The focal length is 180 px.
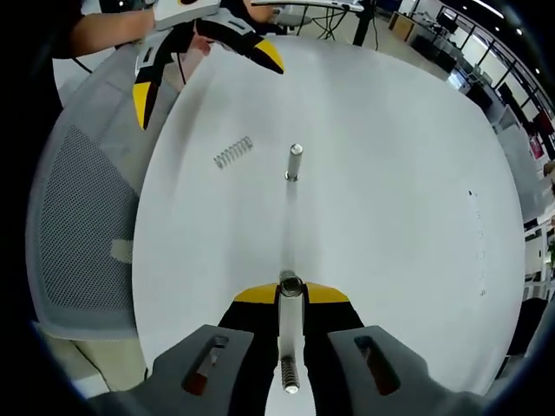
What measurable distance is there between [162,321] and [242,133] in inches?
10.56

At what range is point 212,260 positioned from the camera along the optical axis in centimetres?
18.0

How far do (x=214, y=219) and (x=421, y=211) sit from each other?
0.273 m

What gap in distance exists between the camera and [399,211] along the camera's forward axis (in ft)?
0.683

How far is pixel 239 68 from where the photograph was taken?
0.957ft

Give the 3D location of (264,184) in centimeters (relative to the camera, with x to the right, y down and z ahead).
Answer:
(-2.3, -2.5, 21.1)

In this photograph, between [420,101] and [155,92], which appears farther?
[420,101]

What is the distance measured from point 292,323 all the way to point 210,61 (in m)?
0.518

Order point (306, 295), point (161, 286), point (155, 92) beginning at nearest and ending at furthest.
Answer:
point (306, 295), point (155, 92), point (161, 286)

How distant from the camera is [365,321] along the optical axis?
16.4 centimetres

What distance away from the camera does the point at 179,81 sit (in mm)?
266

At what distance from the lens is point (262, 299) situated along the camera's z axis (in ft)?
0.285

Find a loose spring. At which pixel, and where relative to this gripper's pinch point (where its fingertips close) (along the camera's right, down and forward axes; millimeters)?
(231, 152), offset (-72, -130, 97)

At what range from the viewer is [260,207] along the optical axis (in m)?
0.202

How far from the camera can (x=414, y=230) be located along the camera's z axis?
0.201m

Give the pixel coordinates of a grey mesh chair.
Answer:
(82,199)

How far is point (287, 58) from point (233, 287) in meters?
0.436

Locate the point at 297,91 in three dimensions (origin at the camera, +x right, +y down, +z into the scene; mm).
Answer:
(22, -193, 268)

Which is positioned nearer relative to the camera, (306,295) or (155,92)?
(306,295)
